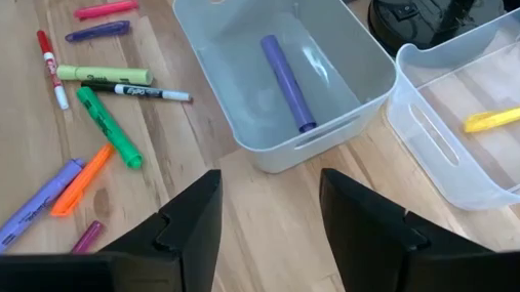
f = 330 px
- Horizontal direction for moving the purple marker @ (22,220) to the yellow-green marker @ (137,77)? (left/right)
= right
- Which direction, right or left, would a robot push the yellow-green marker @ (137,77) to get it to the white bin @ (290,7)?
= right
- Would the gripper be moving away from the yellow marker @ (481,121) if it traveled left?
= Yes
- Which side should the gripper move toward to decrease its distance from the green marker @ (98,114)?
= left
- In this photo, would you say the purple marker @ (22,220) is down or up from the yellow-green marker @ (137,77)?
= down
